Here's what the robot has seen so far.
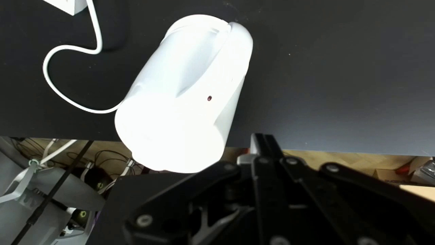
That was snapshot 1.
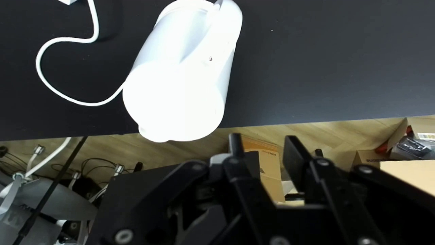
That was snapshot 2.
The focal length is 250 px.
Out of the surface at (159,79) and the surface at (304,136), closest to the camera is the surface at (159,79).
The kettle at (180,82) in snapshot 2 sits 26 cm from the camera.
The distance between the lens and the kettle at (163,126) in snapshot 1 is 24 cm.
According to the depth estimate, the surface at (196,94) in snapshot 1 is 21 cm from the camera.
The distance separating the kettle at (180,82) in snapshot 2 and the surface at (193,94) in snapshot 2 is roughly 2 cm.
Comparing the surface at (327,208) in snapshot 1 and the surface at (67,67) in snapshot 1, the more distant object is the surface at (67,67) in snapshot 1.
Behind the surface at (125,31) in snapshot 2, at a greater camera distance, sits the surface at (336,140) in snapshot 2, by 131 cm.
